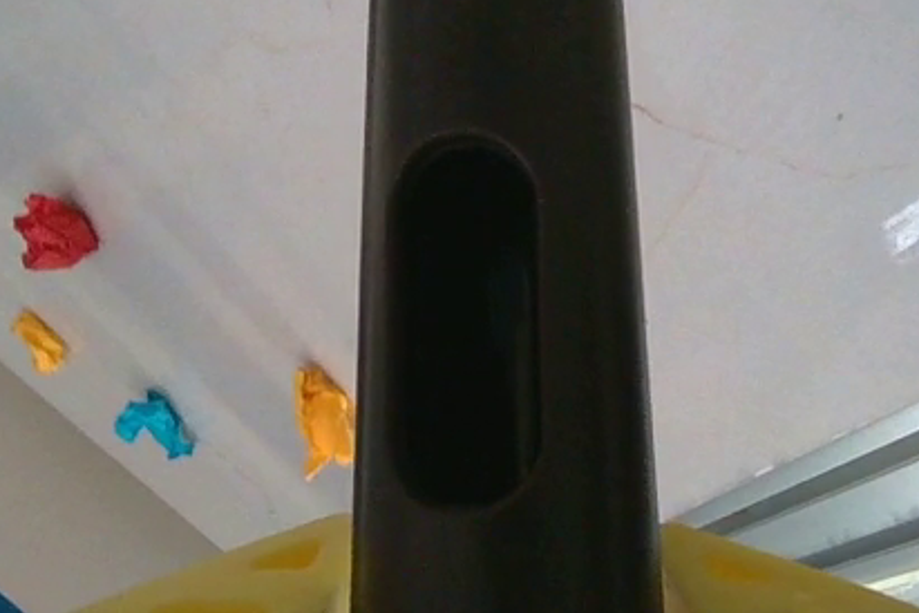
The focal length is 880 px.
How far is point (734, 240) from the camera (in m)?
0.26
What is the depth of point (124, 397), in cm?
65.2
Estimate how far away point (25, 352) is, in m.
0.73
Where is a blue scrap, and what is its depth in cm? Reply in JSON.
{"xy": [155, 412], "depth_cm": 59.1}
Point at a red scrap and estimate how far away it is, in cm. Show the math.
Position in the image: (59, 238)
Edges: (21, 232), (95, 232)
Apparent size = 95 - 21 = 74 px
Real size ~ 3.8 cm
Depth = focal length * real size / apparent size = 880 * 3.8 / 74 = 45.2 cm
